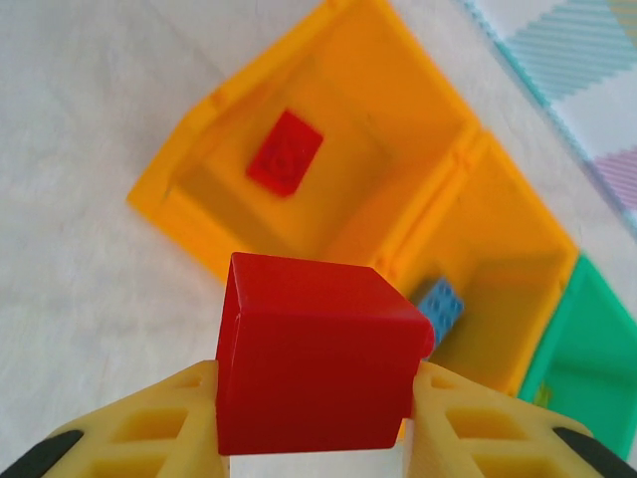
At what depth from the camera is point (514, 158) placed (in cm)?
37.6

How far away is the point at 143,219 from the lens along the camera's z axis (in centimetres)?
23.2

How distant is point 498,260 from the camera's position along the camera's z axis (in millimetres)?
319

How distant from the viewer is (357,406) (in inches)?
3.02

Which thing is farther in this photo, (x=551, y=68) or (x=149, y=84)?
(x=551, y=68)

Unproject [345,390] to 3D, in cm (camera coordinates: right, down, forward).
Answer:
(0.6, 2.9, 7.5)

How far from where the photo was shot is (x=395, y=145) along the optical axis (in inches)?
11.80

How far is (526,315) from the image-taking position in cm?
26.2

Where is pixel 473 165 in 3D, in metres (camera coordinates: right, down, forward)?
(0.099, -0.046, 0.241)

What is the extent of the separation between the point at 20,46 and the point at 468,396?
275mm

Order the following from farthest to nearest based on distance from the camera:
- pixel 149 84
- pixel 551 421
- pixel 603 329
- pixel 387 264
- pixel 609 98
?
1. pixel 609 98
2. pixel 603 329
3. pixel 149 84
4. pixel 387 264
5. pixel 551 421

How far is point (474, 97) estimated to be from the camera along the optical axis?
0.362m

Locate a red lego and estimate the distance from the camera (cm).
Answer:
(315, 348), 7.2 cm

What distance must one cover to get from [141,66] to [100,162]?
67 mm

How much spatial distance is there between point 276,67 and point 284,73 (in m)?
0.042

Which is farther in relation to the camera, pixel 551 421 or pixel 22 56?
pixel 22 56

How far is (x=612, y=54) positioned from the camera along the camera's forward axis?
1.166ft

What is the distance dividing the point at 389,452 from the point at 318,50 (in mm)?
267
